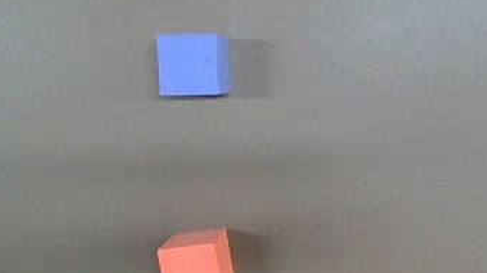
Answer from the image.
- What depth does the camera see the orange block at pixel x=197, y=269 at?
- Close to 58.3 cm.
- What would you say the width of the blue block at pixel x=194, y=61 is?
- Something like 6.9 cm.
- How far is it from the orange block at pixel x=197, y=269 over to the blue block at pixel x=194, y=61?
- 21.4 cm
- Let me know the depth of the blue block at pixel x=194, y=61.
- Approximately 55.1 cm.
